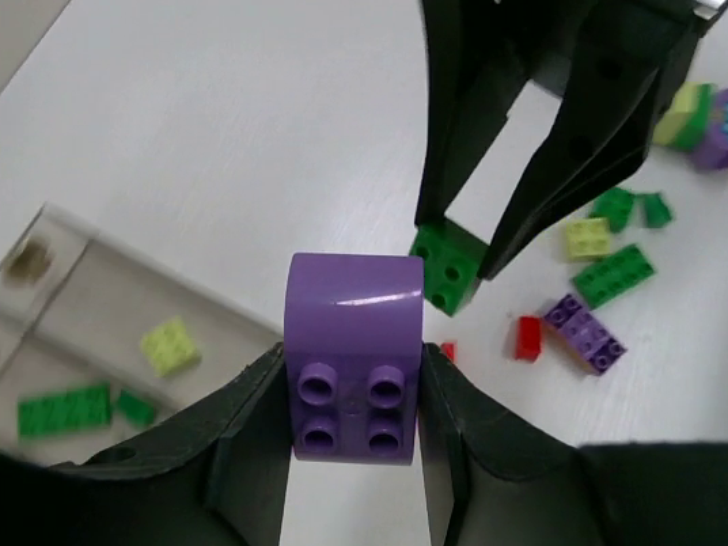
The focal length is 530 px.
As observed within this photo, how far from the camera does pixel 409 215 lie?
1.489ft

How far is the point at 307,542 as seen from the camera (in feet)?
1.229

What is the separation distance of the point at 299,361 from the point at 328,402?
0.46 inches

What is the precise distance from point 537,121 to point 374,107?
14.8 cm

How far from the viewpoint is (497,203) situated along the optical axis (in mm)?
458

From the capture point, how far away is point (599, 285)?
1.398 feet

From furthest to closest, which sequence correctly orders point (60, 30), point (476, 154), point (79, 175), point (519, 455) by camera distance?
point (60, 30)
point (79, 175)
point (476, 154)
point (519, 455)

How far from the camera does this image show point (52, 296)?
427 mm

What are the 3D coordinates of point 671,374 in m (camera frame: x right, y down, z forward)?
(0.246, 0.081, 0.414)

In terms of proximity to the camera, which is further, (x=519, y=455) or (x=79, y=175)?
(x=79, y=175)

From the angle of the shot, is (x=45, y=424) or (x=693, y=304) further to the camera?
(x=693, y=304)

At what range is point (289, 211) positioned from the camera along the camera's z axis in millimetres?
454

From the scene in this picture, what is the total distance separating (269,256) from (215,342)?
83 millimetres

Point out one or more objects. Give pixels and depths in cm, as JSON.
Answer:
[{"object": "purple brick", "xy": [353, 357], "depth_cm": 12.2}]

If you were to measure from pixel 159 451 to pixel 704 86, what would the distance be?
52.4 cm

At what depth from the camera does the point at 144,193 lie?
45.6 cm

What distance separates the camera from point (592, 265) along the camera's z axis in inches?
16.99

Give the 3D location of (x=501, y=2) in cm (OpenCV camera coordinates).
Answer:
(4.6, -9.0, 17.8)
